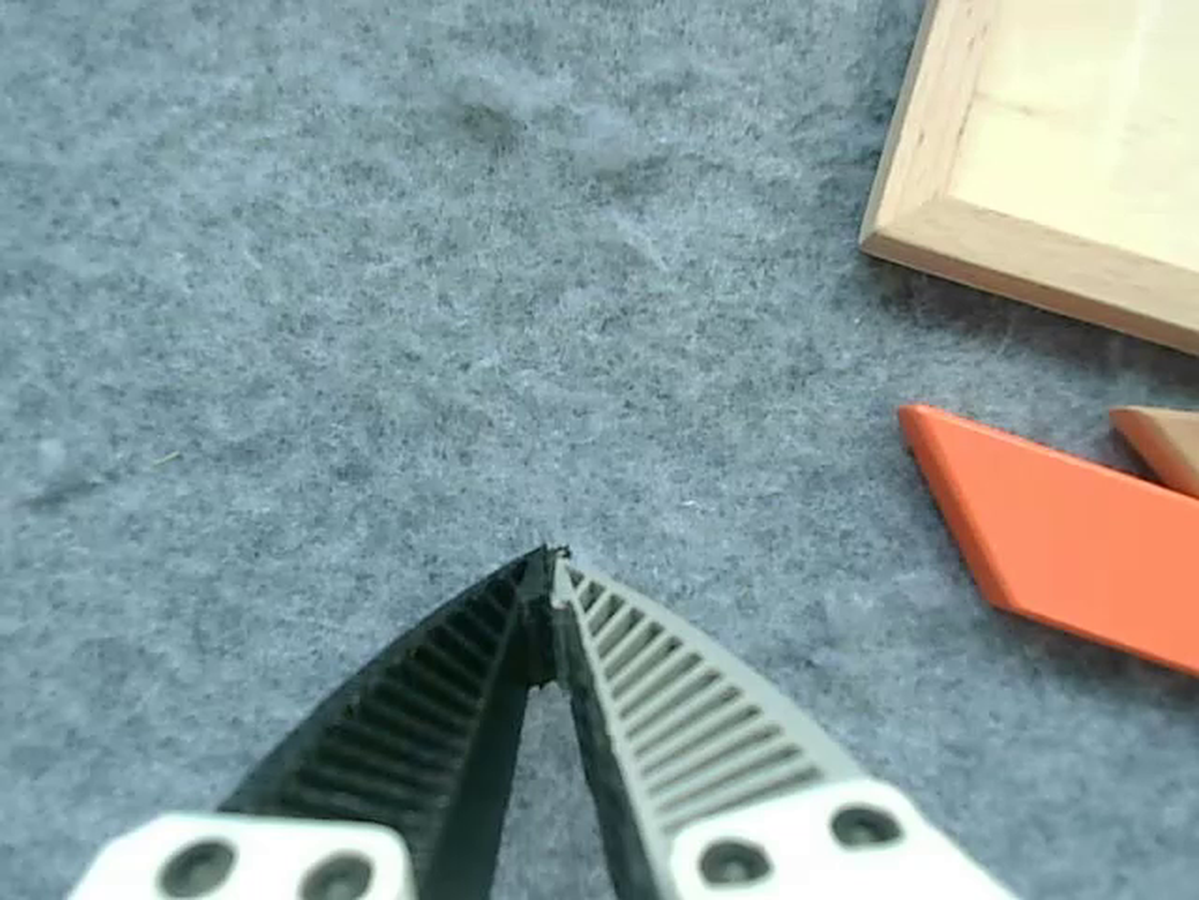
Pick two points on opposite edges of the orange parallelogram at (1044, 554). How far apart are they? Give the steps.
Actual span ≈ 2.5 cm
Edges: (1024, 615), (1078, 457)
Span in the image = sqrt((1078 - 1024)^2 + (615 - 457)^2) = 167 px
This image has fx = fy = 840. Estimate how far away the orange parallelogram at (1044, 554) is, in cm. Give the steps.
Distance = focal length * actual span / span in the image = 840 * 2.5 / 167 = 12.6 cm
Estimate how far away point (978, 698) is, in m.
0.134
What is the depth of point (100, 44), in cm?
14.0
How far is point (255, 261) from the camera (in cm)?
13.8
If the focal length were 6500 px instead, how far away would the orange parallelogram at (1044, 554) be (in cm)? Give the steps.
Distance = focal length * actual span / span in the image = 6500 * 2.5 / 167 = 97.3 cm
